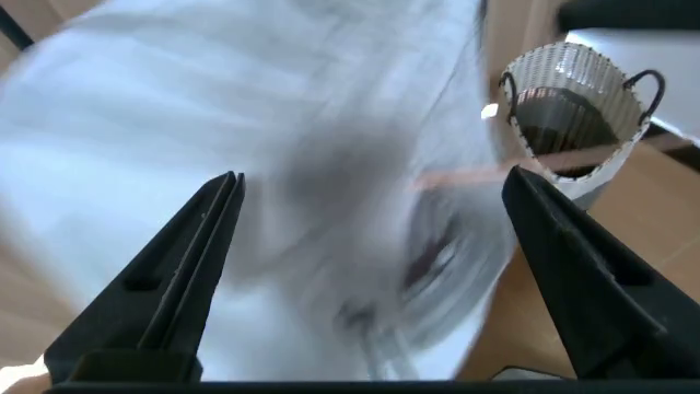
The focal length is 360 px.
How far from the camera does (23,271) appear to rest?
881 millimetres

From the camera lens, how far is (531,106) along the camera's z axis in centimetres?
101.6

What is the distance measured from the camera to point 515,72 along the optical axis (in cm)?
91.4

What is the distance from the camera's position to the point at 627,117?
870 millimetres
